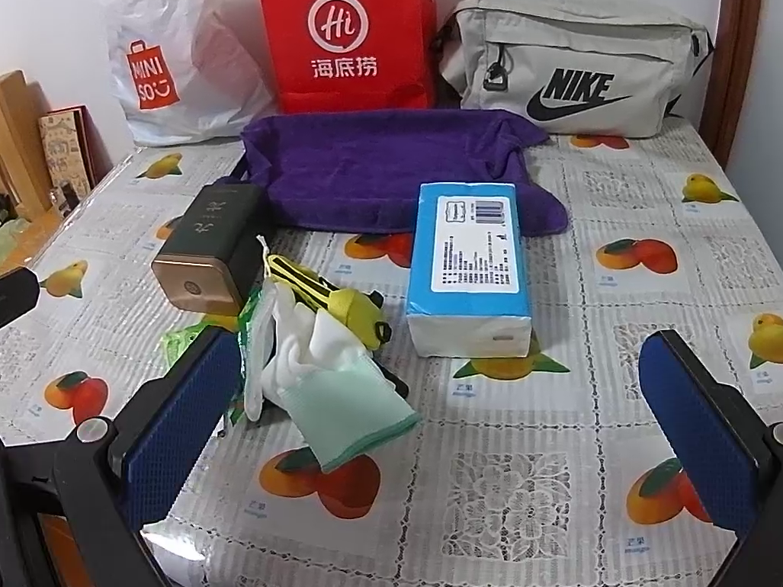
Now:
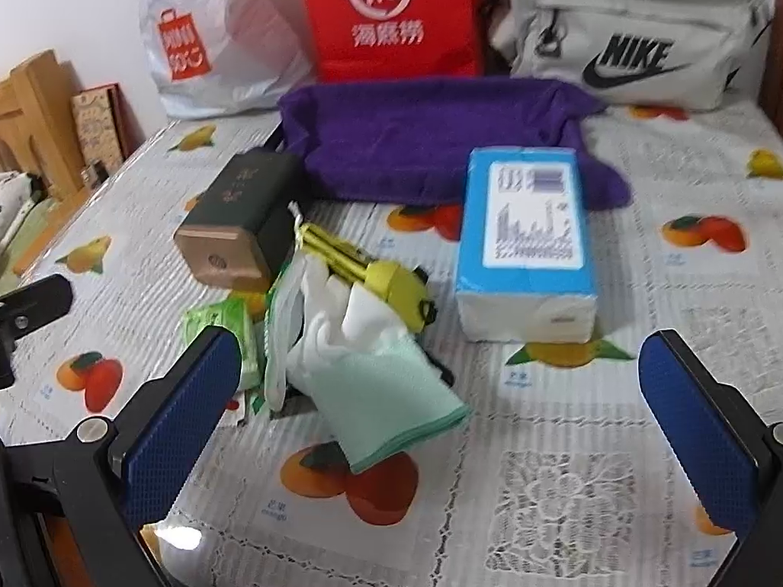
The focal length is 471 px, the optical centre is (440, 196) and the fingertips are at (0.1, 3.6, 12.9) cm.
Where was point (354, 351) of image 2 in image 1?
[321, 368]
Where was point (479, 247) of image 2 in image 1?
[428, 273]
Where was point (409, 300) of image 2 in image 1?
[366, 323]
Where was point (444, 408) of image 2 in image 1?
[399, 416]
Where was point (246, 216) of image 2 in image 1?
[217, 246]
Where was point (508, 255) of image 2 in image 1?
[453, 280]
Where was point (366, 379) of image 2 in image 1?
[332, 392]
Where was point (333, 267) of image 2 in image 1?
[299, 294]
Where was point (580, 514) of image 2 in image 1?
[522, 506]
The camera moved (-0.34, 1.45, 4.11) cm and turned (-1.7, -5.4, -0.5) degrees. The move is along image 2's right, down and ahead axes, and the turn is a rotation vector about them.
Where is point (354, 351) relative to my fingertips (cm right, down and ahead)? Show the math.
In image 1: (321, 368)
Lens distortion: too large to triangulate
Depth by eye ≈ 24.0 cm
Right of the camera ≈ -4.6 cm
Down from the camera ≈ 8.3 cm
From the fingertips = (right, down, depth) - fingertips = (-4.6, 8.3, 24.0) - (0.1, 3.6, 12.9) = (-4.7, 4.7, 11.1) cm
Between the fingers? no
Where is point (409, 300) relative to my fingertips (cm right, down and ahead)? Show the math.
In image 1: (366, 323)
Lens distortion: small
Corrected for the turn = (366, 323) rotated by (1.7, 5.4, 0.5) degrees = (410, 306)
Shift in y = 306 - 300 = 6 px, too small to triangulate
Depth by eye ≈ 28.8 cm
Right of the camera = (x - centre x) × depth / focal length = (409 - 440) × 28.8 / 471 = -1.9 cm
Down from the camera = (y - centre y) × depth / focal length = (300 - 196) × 28.8 / 471 = 6.4 cm
From the fingertips = (right, down, depth) - fingertips = (-1.9, 6.4, 28.8) - (0.1, 3.6, 12.9) = (-2.0, 2.8, 15.9) cm
Between the fingers? no
